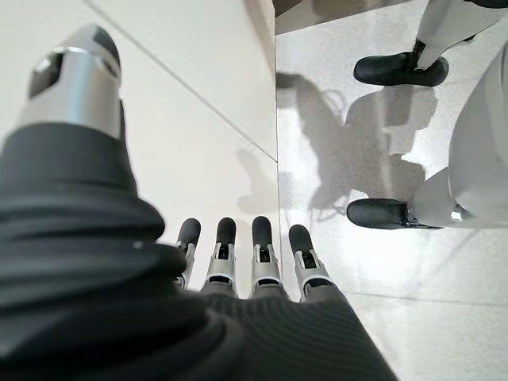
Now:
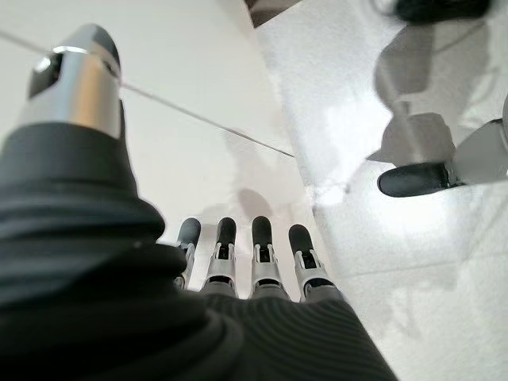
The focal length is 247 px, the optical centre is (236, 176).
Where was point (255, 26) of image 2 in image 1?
[276, 33]
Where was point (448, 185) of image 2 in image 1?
[407, 224]
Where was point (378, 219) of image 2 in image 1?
[337, 240]
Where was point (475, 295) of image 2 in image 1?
[403, 333]
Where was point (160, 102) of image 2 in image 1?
[156, 56]
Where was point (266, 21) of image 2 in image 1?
[289, 32]
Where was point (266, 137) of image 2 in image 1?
[254, 132]
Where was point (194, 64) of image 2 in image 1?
[201, 38]
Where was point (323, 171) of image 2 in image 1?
[301, 184]
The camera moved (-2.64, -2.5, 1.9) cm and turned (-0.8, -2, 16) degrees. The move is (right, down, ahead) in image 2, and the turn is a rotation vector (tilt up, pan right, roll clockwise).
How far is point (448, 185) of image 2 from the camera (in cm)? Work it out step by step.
Same point in image 1: (407, 224)
Lens distortion: too large to triangulate
Estimated depth ≈ 48.4 cm
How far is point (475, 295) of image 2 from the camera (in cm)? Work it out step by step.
Same point in image 1: (403, 333)
Lens distortion: too large to triangulate
Estimated depth ≈ 47.7 cm
